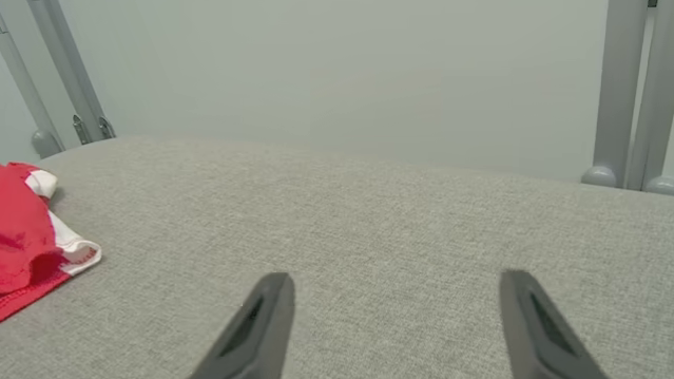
<question>Estimate the camera's range to the point at <531, 36>. Use millimeters.</question>
<answer>589</answer>
<question>How far into the scene is the point at <401, 196>, counting from the camera? Use millimeters.</question>
<answer>334</answer>
<question>The point at <332, 296> and the point at <531, 36>: distance? Use millimeters.</question>
<answer>466</answer>
<question>Depth reading at the point at <500, 253>? Use millimeters.</question>
<answer>255</answer>
